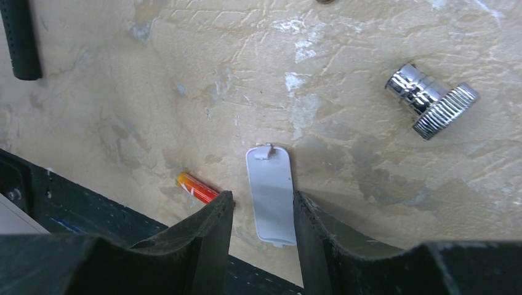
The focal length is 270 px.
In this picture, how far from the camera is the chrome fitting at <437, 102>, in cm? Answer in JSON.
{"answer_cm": 9.4}

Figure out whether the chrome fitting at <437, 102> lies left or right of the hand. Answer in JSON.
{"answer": "right"}

